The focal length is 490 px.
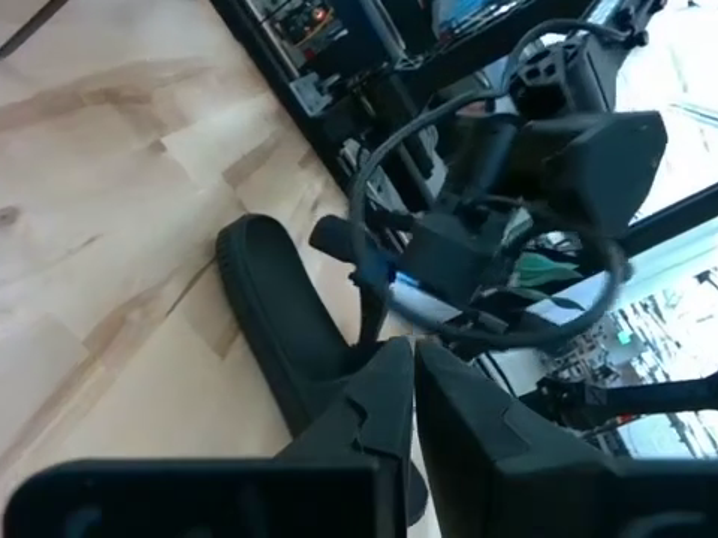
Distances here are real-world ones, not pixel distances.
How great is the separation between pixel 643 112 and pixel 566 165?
0.053 m

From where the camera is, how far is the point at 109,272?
25.4 centimetres

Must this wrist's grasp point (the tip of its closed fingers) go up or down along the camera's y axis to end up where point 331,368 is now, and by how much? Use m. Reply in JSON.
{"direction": "down", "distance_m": 0.052}

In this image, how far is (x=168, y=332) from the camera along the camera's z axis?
0.270 m

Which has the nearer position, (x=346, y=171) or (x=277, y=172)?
(x=277, y=172)

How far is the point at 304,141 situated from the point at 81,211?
0.409 m

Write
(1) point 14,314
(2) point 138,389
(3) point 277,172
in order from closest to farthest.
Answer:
(1) point 14,314 → (2) point 138,389 → (3) point 277,172

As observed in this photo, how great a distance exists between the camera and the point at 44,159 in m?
0.251

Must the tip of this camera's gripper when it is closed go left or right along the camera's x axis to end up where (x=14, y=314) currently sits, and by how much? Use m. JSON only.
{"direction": "left", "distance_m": 0.154}

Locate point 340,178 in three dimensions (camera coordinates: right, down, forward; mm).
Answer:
(-26, -124, 670)

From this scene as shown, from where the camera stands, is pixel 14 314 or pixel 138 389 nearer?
pixel 14 314

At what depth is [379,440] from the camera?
0.062 m

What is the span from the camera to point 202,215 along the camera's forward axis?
35.3 centimetres

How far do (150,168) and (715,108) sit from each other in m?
4.636

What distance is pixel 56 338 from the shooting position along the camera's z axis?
211 mm

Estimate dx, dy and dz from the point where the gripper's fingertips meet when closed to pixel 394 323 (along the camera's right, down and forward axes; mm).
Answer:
(31, 47, 491)

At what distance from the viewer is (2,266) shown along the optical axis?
0.205 meters

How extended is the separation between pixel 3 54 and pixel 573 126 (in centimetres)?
31.0

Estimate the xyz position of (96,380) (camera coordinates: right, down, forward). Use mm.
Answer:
(-118, 50, 219)

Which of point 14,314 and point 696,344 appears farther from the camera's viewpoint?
point 696,344

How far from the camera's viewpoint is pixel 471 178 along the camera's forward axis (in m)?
0.321

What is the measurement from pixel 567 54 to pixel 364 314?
0.743 feet

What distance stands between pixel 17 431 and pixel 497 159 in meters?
0.289

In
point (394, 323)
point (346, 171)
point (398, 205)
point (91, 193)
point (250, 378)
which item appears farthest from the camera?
point (398, 205)

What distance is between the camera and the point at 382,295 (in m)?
0.327

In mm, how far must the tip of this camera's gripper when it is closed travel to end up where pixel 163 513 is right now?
78

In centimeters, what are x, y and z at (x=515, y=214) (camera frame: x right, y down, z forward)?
(10.1, -3.5, 31.1)
